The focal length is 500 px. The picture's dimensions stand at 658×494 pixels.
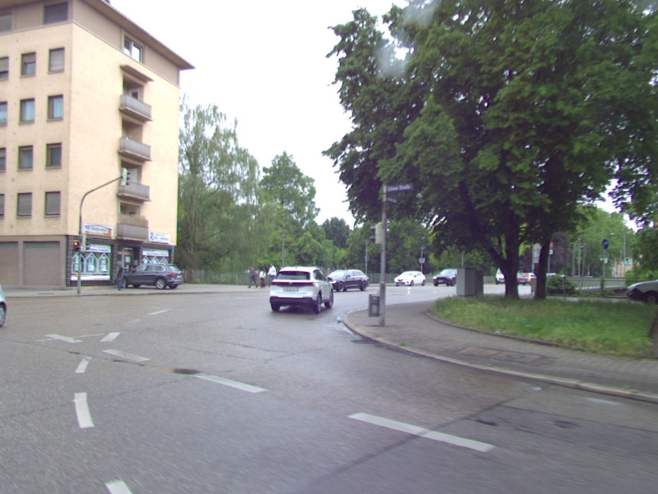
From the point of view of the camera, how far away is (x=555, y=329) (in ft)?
35.7

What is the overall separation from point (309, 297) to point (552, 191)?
9.25 metres

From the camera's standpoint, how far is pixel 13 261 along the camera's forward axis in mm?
30753

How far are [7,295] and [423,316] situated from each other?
12553mm

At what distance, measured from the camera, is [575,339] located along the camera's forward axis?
1015 cm

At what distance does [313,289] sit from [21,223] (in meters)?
22.8

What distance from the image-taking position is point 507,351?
10.1 meters

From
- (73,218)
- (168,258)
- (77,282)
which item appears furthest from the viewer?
(168,258)

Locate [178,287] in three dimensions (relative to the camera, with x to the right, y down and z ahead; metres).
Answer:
(-9.80, 2.54, 32.31)

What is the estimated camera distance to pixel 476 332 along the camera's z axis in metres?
12.5

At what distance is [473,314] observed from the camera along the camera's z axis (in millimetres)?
13563

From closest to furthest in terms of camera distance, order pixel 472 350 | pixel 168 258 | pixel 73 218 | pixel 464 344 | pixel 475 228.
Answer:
pixel 472 350, pixel 464 344, pixel 475 228, pixel 73 218, pixel 168 258

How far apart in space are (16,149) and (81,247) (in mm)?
9182

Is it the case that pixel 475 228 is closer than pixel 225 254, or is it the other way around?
pixel 475 228

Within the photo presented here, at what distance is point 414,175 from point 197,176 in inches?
1504

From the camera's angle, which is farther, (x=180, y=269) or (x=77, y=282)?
(x=180, y=269)

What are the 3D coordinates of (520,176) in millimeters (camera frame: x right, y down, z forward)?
(6482, -2308, 17140)

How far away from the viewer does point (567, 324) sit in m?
11.4

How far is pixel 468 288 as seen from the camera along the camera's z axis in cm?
2048

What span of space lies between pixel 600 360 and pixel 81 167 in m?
30.2

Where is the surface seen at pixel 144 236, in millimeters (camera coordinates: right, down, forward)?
(-13150, -714, 35344)

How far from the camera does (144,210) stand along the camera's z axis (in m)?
36.2

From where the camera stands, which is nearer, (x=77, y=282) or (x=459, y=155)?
(x=459, y=155)
